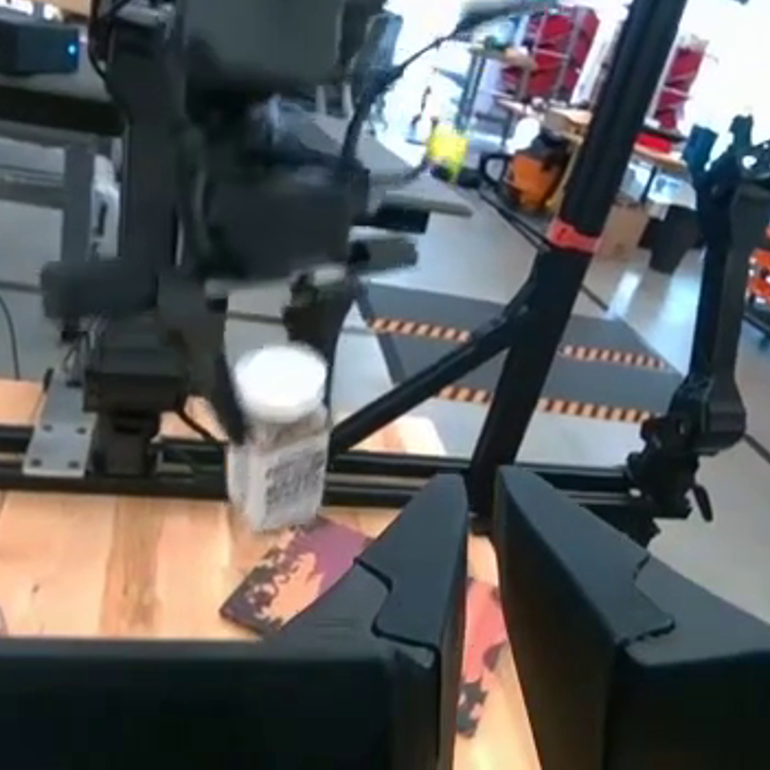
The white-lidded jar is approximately 43 mm in width.
